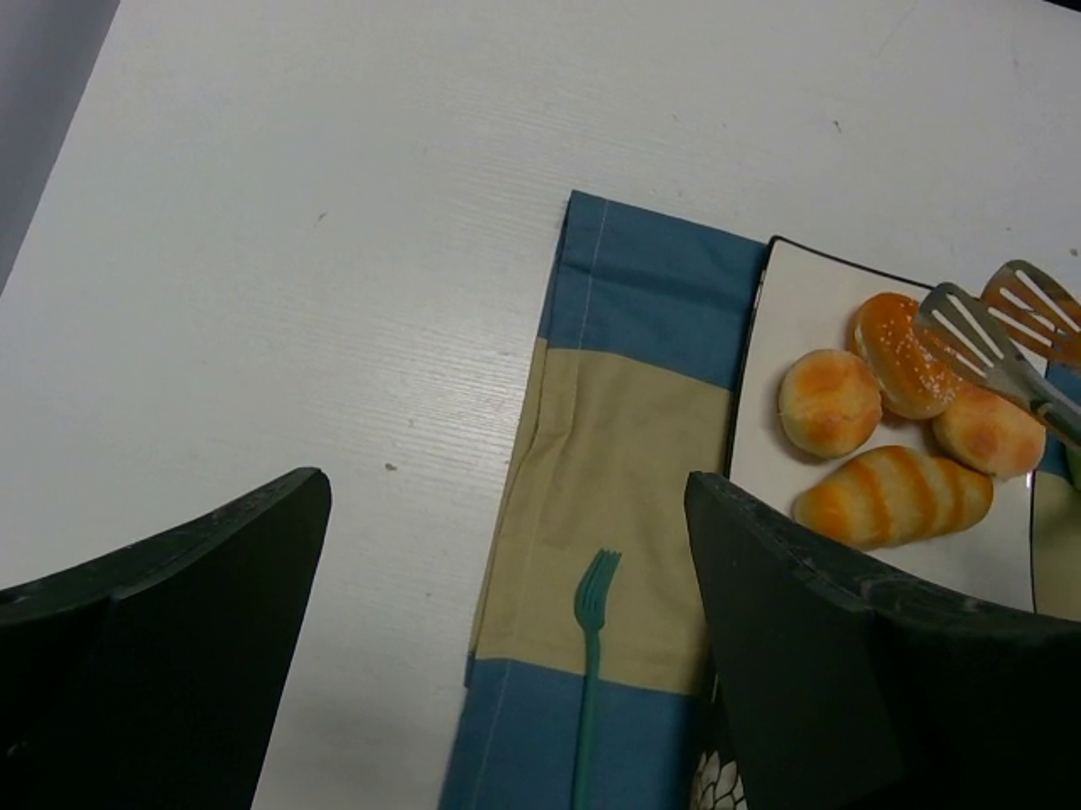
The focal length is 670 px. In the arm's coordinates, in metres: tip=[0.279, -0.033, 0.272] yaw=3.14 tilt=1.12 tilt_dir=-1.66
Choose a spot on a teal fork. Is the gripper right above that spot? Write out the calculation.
Teal fork: at (588, 675)
Going straight down, the gripper lands at: (449, 534)
Gap right in the picture ≈ 0.085 m
Gap up in the picture ≈ -0.083 m
Picture right, in the arm's axes = (cos(yaw), sin(yaw)) = (cos(3.14), sin(3.14)) = (-1.000, 0.002)
Picture up, in the arm's axes = (-sin(yaw), cos(yaw)) = (-0.002, -1.000)
Move = gap right · picture right + gap up · picture up = 0.085 · (-1.000, 0.002) + (-0.083) · (-0.002, -1.000) = (-0.085, 0.083) m
Goal = tip + move = (0.279, -0.033) + (-0.085, 0.083) = (0.194, 0.050) m
Length of the move = √((-0.085)² + 0.083²) = 0.119 m
Lined up (within 0.02 m)? 0.119 ≥ 0.02, so no
